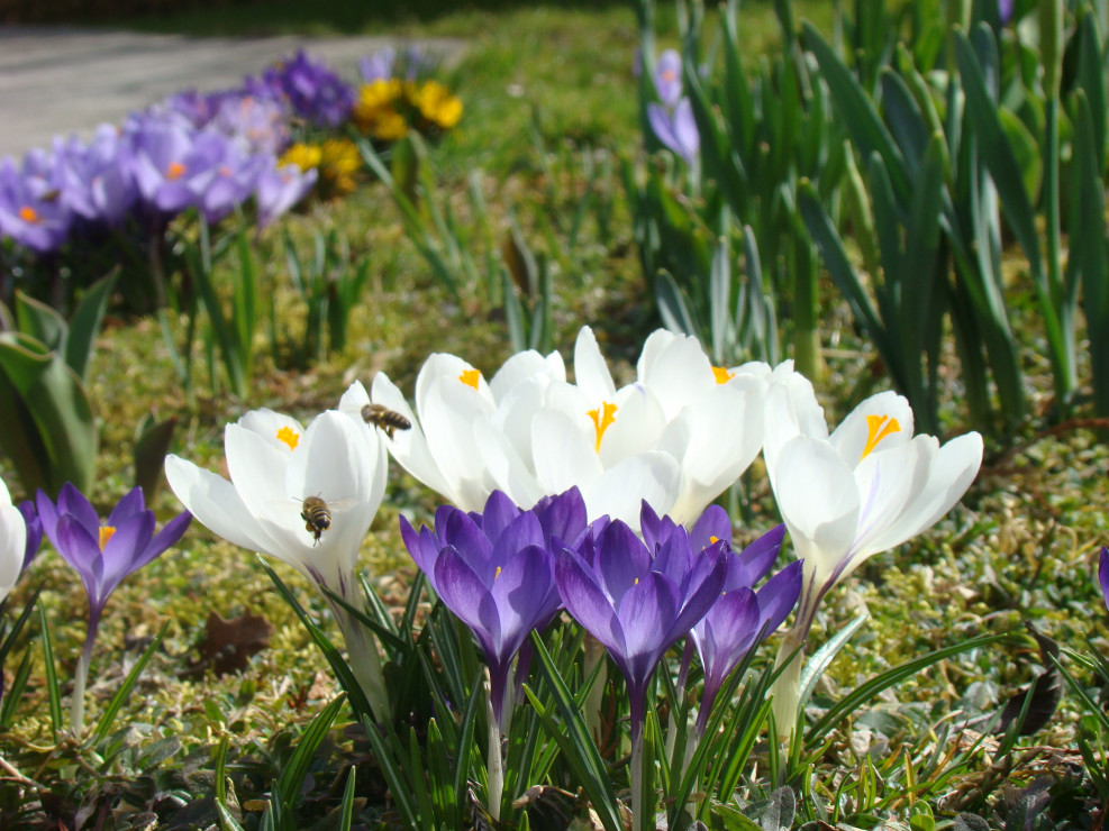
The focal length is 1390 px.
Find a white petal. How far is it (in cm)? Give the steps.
Position in the image: (817, 504)
Edges: (806, 436), (827, 577)
Apparent span = √((827 − 806)² + (577 − 436)²) = 143 px
Actual span ≈ 3.5 cm
Distance = focal length × actual span / apparent span = 1390 × 3.5 / 143 = 34.0 cm
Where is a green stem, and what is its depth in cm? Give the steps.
Position in the image: (493, 758)
Edges: (487, 673), (498, 820)
Apparent span = √((498 − 487)² + (820 − 673)²) = 147 px
Actual span ≈ 3.7 cm
Distance = focal length × actual span / apparent span = 1390 × 3.7 / 147 = 35.0 cm
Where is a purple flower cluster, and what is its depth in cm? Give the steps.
Position in the image: (603, 586)
Edges: (415, 559), (792, 606)
Apparent span = √((792 − 415)² + (606 − 559)²) = 380 px
Actual span ≈ 8.9 cm
Distance = focal length × actual span / apparent span = 1390 × 8.9 / 380 = 32.6 cm
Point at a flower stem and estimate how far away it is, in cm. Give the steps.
Position in the image: (82, 678)
Edges: (73, 737), (93, 612)
Apparent span = √((93 − 73)² + (737 − 612)²) = 127 px
Actual span ≈ 3.8 cm
Distance = focal length × actual span / apparent span = 1390 × 3.8 / 127 = 41.6 cm
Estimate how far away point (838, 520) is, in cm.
34.3
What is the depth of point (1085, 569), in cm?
54.7
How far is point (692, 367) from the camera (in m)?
0.382
